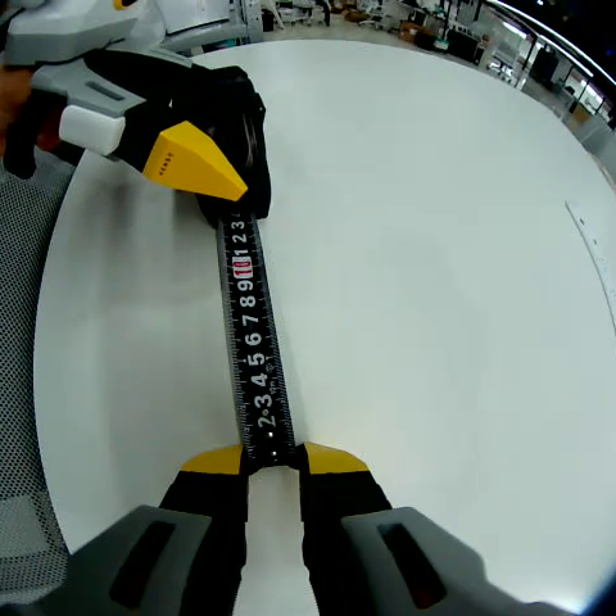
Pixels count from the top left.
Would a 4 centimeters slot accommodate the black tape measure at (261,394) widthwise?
Yes

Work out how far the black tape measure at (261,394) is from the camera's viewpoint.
Approximately 0.117 meters

